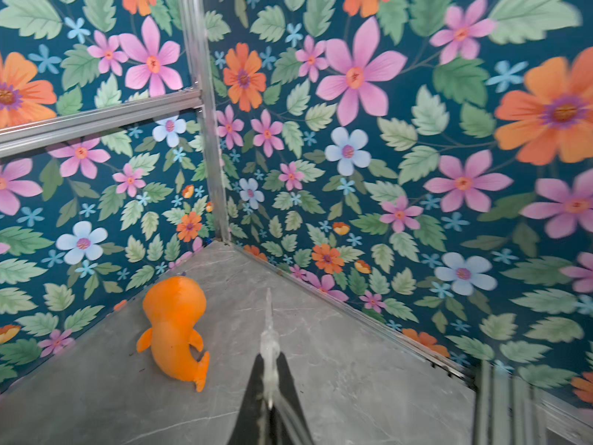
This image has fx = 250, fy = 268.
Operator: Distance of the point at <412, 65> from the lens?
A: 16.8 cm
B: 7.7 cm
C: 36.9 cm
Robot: C
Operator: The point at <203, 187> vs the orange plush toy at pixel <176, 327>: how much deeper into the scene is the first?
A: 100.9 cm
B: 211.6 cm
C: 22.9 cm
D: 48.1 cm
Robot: C
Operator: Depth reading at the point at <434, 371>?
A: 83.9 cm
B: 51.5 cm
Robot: B
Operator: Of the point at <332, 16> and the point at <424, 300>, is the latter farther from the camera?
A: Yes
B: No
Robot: A
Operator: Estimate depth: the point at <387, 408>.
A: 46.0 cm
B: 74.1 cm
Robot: A
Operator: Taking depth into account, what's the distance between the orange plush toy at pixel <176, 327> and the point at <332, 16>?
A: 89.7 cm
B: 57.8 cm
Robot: B
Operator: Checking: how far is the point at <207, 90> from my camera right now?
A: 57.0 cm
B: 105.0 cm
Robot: A
